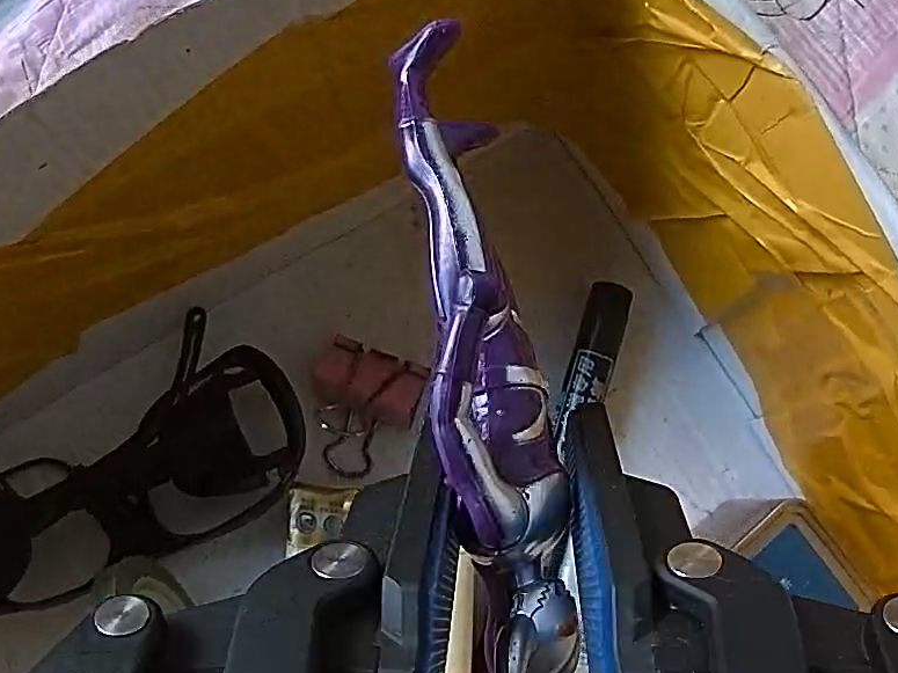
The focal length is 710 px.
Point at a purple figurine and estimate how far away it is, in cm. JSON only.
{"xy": [489, 397], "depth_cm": 10.5}
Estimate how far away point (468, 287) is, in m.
0.111
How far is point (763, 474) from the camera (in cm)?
21.2
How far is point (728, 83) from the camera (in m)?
0.142
